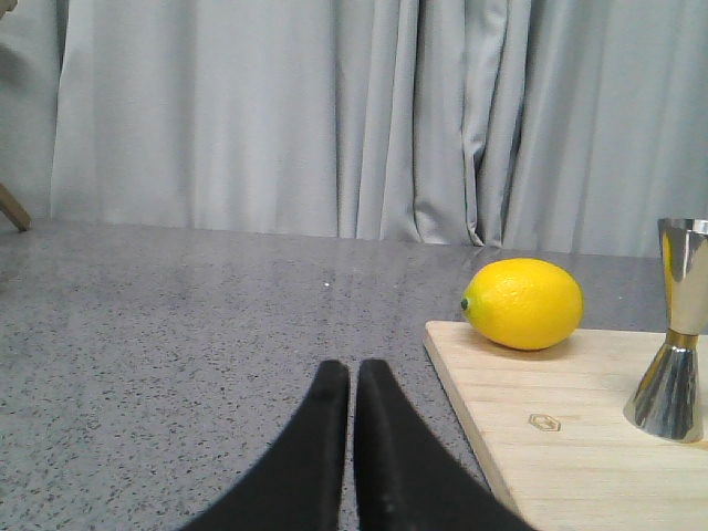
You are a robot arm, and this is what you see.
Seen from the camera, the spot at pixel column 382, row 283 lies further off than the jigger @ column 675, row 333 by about 27.5 centimetres.
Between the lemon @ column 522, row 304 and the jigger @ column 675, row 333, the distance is 9.0 centimetres.
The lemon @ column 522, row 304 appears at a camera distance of 36.6 centimetres.
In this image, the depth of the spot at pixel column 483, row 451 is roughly 28.6 centimetres.
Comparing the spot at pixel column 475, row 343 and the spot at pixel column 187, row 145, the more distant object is the spot at pixel column 187, row 145.
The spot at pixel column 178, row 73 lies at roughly 69.6 centimetres from the camera.
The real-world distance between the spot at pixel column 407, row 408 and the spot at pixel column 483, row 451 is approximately 21.8 centimetres.
